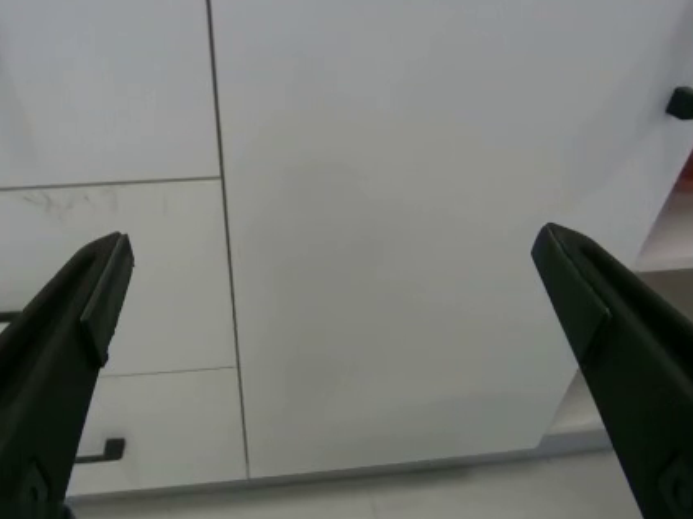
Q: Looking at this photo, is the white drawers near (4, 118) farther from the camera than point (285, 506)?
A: no
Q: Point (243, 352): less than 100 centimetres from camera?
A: yes
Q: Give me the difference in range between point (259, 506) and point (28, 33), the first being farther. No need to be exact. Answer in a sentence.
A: Point (259, 506) is farther by 41 centimetres.
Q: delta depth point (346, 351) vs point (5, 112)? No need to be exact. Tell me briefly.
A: Roughly 19 centimetres farther from the camera.
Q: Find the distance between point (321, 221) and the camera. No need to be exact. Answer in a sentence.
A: Point (321, 221) sits about 45 centimetres away.
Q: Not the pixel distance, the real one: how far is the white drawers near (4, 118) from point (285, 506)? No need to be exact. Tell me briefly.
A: Straight line: 61 centimetres.
